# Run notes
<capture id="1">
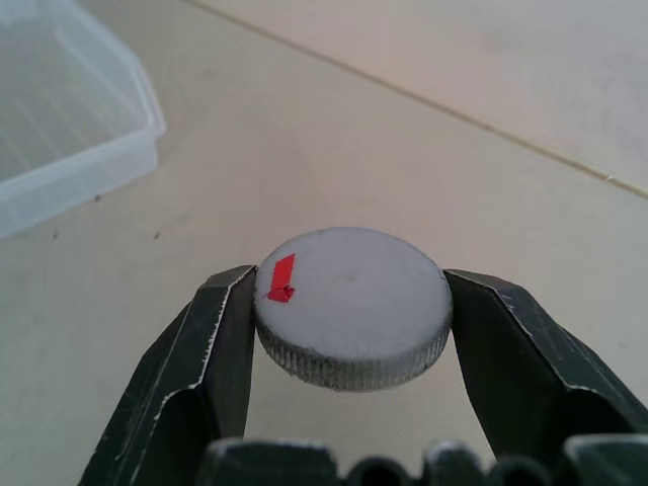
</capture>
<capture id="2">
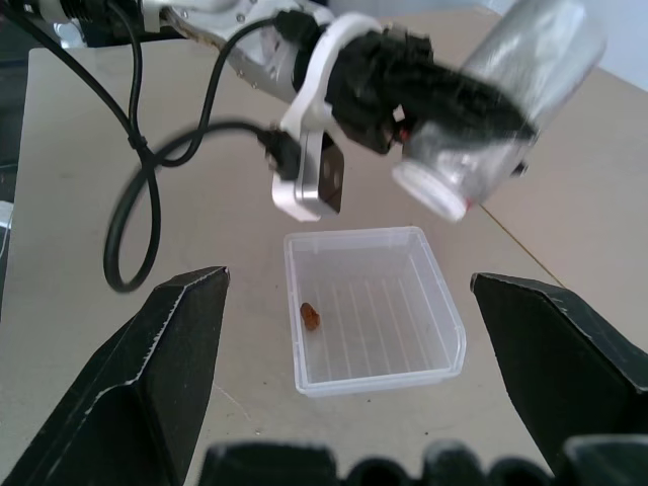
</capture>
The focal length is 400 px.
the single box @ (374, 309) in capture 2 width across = 11 cm
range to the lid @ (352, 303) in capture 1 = 9 cm
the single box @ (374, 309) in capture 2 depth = 29 cm
